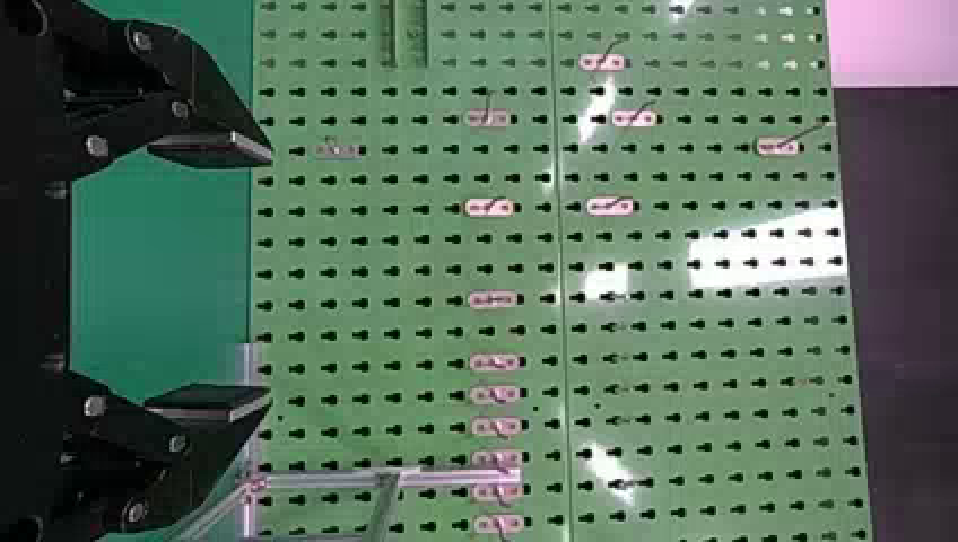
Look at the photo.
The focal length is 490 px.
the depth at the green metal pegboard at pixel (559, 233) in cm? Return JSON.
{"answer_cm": 80.1}
